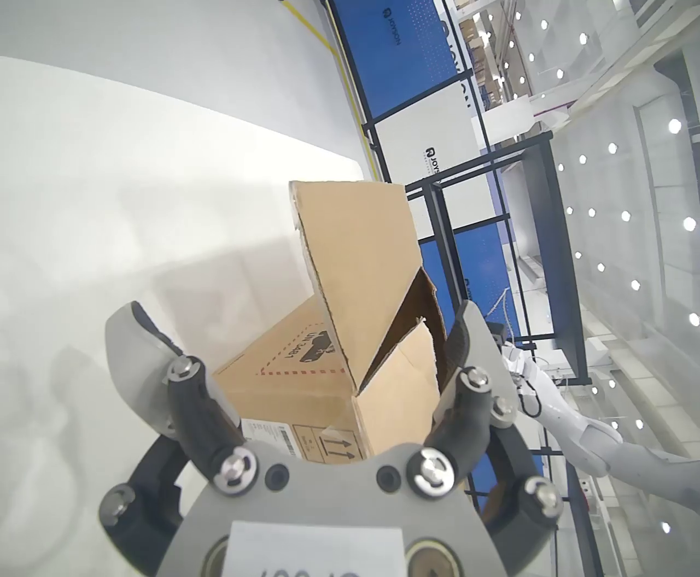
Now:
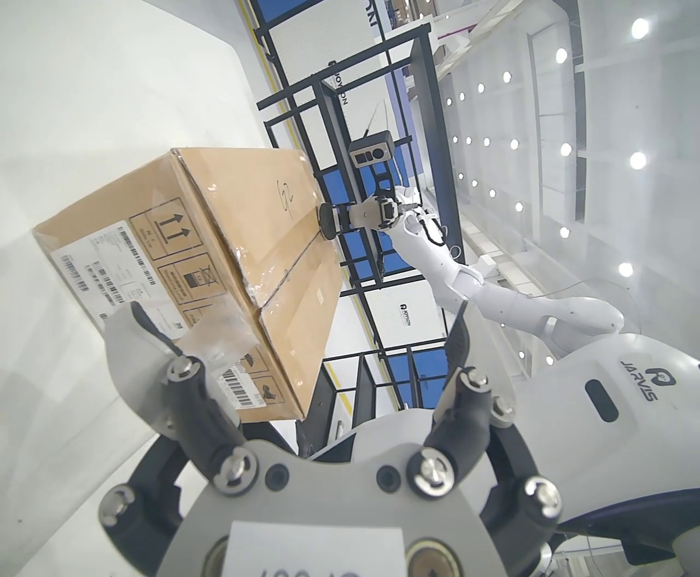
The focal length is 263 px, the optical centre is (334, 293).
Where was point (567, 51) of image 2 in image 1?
[682, 121]
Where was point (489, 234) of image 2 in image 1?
[598, 314]
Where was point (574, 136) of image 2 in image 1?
[696, 209]
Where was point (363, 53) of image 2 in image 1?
[475, 158]
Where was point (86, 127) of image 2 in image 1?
[251, 269]
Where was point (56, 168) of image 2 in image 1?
[226, 315]
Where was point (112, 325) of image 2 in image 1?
on the gripper
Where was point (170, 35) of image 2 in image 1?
[313, 166]
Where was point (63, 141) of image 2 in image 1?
[233, 287]
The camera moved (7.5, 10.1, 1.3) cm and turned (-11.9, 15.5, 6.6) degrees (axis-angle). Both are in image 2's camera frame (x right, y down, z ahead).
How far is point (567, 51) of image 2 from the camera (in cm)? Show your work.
Match in image 1: (682, 121)
Lens distortion: too large to triangulate
Depth by eye ≈ 330.4 cm
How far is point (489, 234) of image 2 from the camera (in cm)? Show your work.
Match in image 1: (598, 314)
Lens distortion: too large to triangulate
Depth by eye ≈ 572.3 cm
